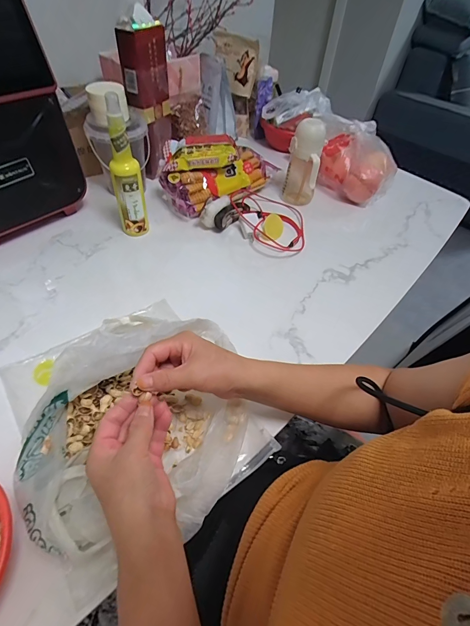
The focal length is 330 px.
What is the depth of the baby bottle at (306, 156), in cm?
73.0
